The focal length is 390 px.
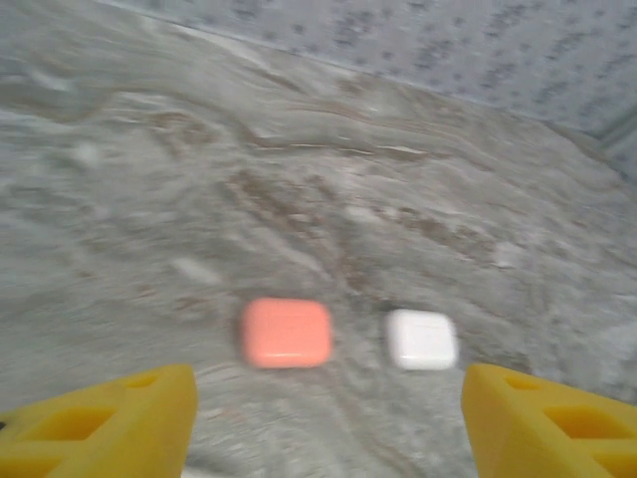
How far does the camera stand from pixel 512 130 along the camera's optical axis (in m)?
0.548

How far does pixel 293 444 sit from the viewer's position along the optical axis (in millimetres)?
237

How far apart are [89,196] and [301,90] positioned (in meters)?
0.231

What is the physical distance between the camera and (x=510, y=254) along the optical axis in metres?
0.413

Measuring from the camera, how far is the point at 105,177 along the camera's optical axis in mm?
266

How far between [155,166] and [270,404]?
0.185 m

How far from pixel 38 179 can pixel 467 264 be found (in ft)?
1.165

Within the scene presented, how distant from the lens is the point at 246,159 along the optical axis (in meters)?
0.324

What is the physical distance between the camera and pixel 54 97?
278mm

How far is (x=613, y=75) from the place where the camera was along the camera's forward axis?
56.1cm

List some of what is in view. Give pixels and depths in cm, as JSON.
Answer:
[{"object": "coral case", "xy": [287, 333], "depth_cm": 24.4}]

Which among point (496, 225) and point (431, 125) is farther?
point (431, 125)

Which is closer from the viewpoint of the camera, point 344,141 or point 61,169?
point 61,169

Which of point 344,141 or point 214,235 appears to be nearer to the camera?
point 214,235

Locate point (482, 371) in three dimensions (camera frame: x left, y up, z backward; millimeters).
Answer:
(-36, -28, -83)

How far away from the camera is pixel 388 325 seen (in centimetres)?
30.0

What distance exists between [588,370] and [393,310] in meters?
0.228

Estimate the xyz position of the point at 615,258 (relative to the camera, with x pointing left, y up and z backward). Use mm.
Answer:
(-389, -25, -502)
